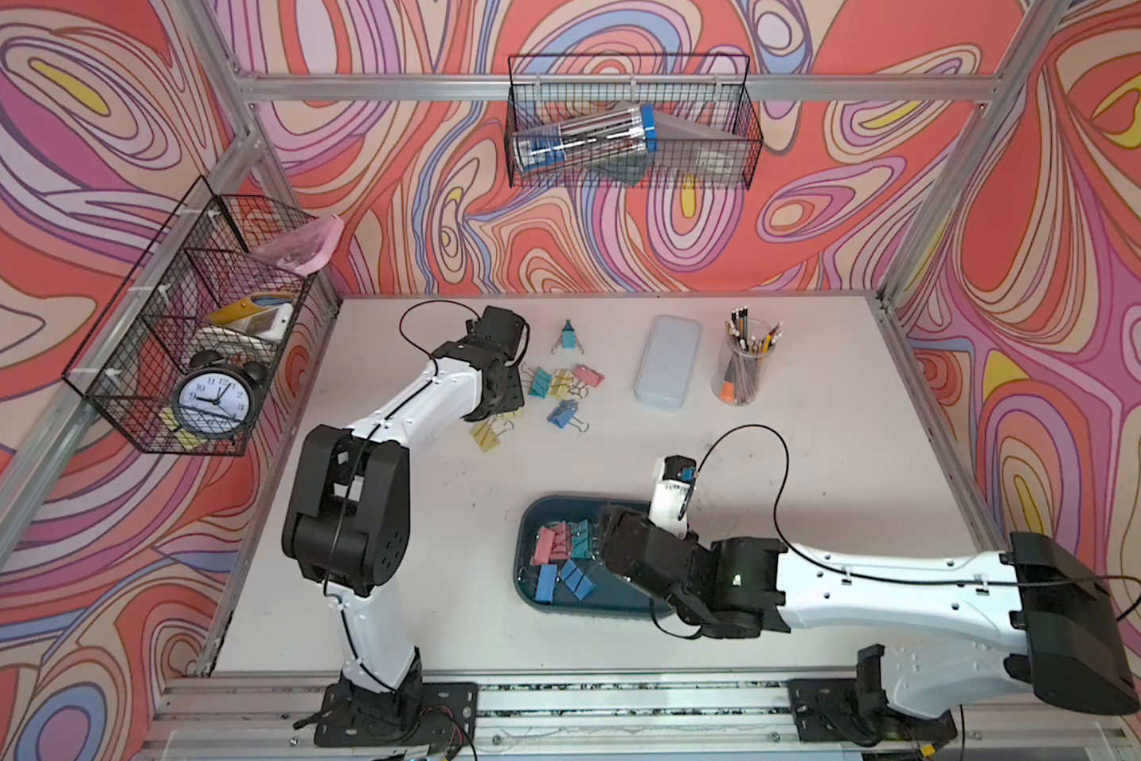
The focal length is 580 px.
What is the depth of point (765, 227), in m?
1.15
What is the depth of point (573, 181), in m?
1.07
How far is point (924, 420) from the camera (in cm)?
105.4
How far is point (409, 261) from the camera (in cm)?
119.8
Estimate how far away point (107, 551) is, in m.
0.69
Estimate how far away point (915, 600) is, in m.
0.46
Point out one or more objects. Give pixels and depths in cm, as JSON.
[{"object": "pink binder clip", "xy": [591, 378], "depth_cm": 107.9}, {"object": "yellow white box in basket", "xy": [269, 317], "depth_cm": 74.8}, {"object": "pink item in basket", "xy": [304, 249], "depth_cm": 78.6}, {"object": "black alarm clock", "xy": [214, 400], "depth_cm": 68.6}, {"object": "clear pen cup", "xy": [746, 345], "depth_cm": 93.3}]
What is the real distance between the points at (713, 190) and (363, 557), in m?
0.87
